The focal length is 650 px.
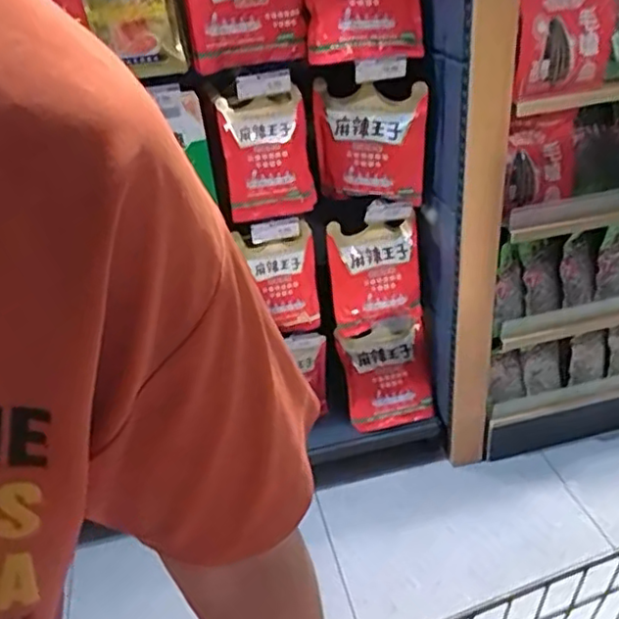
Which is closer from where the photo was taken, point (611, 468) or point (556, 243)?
point (556, 243)

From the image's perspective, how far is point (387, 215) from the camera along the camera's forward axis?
145.6cm

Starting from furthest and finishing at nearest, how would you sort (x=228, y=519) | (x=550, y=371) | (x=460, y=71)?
(x=550, y=371), (x=460, y=71), (x=228, y=519)

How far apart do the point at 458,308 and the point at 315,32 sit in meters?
0.678

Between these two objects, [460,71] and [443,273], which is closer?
[460,71]

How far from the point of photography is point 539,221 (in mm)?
1387

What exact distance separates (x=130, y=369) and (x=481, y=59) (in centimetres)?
112.8

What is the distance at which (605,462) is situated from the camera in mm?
1867

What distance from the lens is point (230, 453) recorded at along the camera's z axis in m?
0.297

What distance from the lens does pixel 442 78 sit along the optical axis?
1.263 metres

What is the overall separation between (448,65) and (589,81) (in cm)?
26.1

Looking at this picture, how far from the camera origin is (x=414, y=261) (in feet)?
4.928

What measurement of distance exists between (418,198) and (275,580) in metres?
1.129

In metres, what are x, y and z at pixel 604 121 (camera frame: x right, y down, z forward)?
(0.641, -0.407, 1.420)

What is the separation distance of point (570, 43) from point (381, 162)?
0.418 metres

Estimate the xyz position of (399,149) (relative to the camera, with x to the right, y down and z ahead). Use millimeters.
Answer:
(187, -335, 1368)

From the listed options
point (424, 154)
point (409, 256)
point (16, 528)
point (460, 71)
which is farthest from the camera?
point (409, 256)

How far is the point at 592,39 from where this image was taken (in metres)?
1.201

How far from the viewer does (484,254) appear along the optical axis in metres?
1.426

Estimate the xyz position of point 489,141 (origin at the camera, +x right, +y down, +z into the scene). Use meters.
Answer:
(0.337, -0.315, 1.229)

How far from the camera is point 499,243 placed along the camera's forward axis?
142.4 centimetres

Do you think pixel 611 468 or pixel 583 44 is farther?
pixel 611 468

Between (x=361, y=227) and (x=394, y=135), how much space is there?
0.736ft
